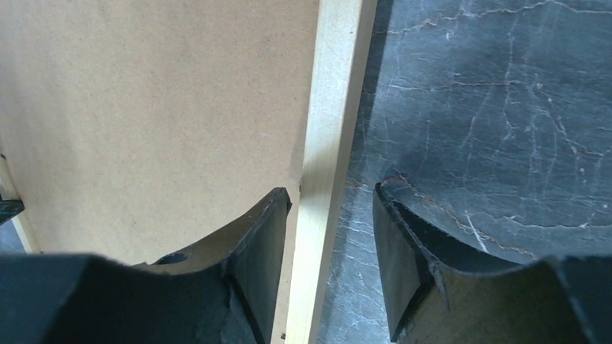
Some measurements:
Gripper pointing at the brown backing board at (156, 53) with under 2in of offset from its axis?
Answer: nope
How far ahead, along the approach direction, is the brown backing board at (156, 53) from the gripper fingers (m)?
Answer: 0.064m from the fingertips.
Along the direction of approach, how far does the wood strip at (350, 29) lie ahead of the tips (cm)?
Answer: 2.9cm ahead.
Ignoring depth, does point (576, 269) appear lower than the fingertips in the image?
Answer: Yep.
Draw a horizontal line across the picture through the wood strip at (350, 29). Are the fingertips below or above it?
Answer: In the picture, the fingertips are below the wood strip at (350, 29).
